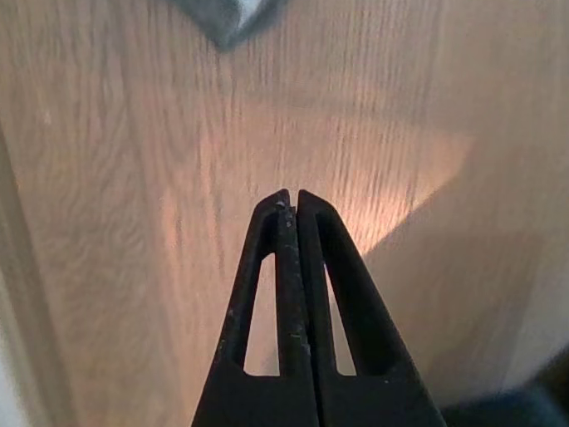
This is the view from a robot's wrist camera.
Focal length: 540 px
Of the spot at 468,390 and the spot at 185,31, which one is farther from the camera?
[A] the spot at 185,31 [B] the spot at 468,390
[B] the spot at 468,390
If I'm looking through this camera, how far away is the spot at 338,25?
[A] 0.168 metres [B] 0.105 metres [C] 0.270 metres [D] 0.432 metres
[D] 0.432 metres
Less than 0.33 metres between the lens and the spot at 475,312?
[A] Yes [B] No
[B] No
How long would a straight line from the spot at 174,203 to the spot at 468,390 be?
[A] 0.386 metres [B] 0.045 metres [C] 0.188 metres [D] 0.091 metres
[A] 0.386 metres
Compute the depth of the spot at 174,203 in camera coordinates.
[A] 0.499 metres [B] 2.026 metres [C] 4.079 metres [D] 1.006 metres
[A] 0.499 metres
